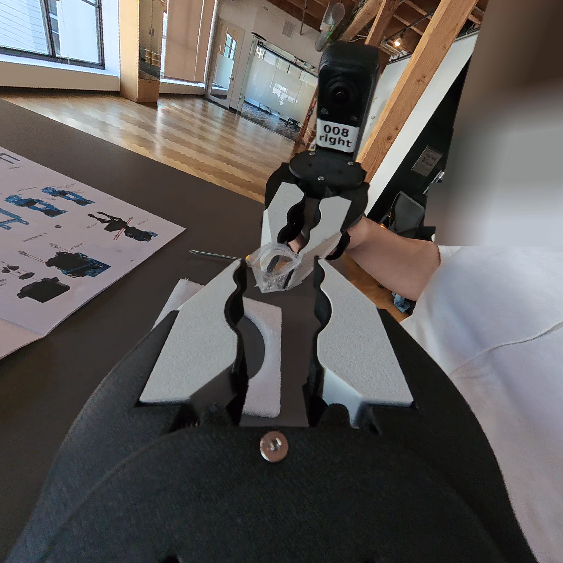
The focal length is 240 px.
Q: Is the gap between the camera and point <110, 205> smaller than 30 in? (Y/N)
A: Y
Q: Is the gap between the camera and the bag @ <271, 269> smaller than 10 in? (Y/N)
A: Y
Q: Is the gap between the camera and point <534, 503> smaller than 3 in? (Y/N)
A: N
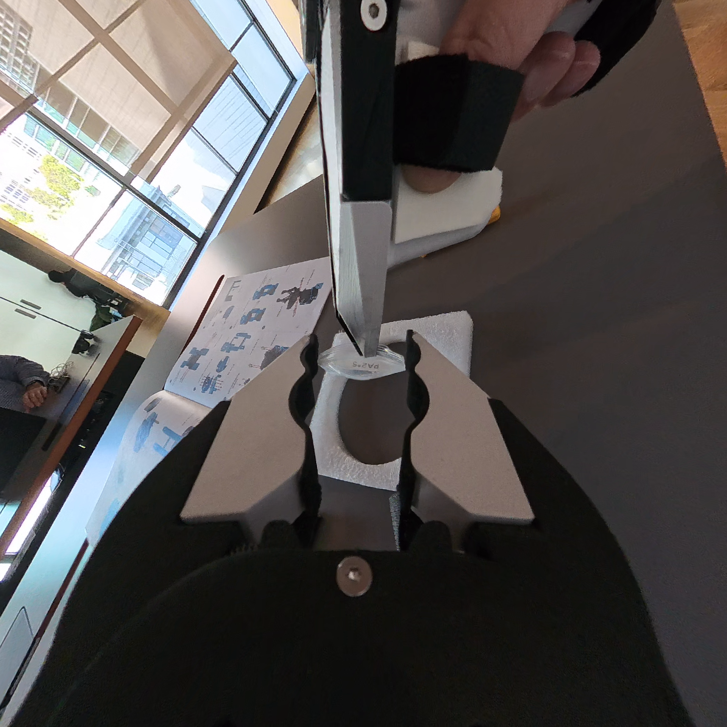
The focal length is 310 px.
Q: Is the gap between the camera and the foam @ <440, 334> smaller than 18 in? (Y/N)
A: Y
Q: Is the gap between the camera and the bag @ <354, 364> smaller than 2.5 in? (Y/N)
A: N
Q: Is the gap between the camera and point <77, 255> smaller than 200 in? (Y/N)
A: Y
